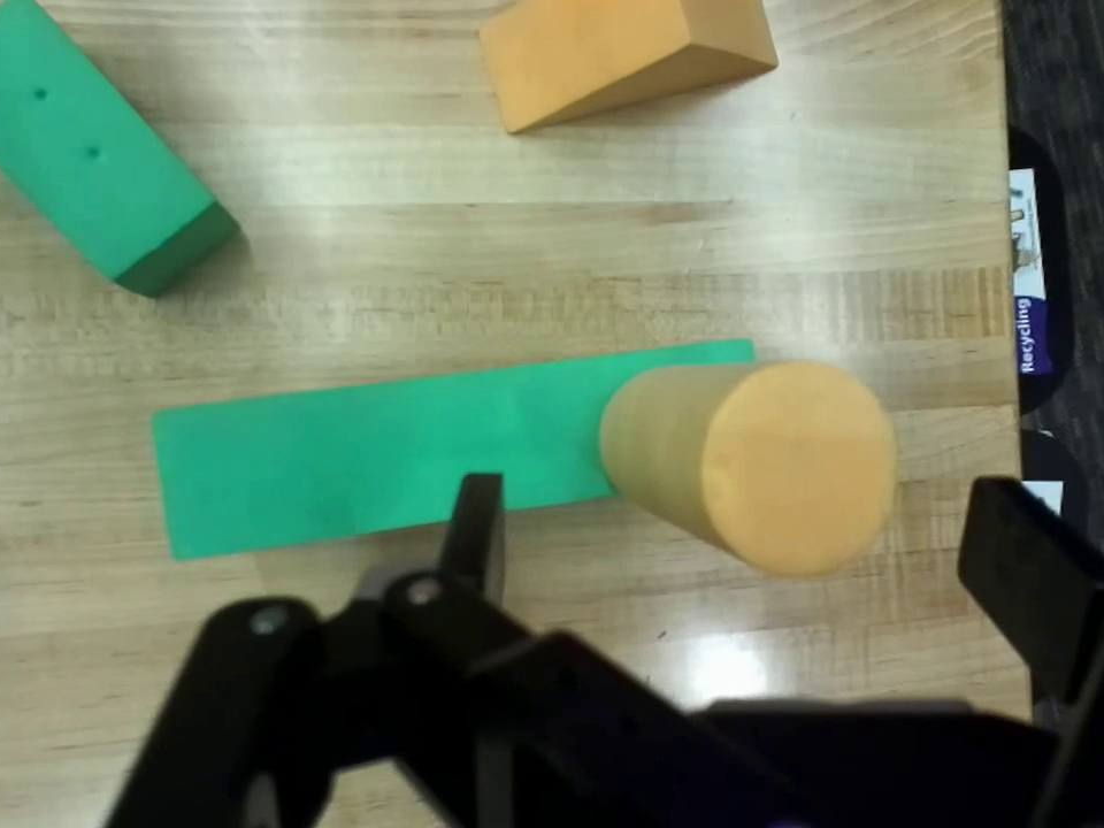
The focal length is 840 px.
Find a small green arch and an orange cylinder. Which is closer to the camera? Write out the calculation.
Small green arch: at (75, 151), depth ≈ 23.0 cm
Orange cylinder: at (800, 466), depth ≈ 14.3 cm
Depths: 14.3 < 23.0
Answer: orange cylinder
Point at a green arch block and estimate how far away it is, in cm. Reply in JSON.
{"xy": [362, 455], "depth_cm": 20.6}
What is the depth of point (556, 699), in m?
0.086
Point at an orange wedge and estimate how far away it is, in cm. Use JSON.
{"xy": [637, 56], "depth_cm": 25.4}
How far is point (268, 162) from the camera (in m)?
0.274
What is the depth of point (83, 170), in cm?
23.1
